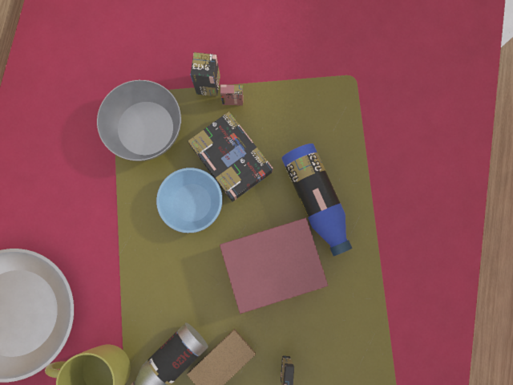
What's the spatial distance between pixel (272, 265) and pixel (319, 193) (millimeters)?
121
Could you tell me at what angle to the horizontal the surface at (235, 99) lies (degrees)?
90
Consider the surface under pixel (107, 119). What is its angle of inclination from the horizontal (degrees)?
65
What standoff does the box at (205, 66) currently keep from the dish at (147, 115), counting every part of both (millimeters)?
35
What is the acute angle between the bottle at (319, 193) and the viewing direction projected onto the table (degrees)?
24
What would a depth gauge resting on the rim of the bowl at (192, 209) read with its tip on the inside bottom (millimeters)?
28
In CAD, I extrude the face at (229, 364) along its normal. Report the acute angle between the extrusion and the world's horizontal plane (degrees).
90
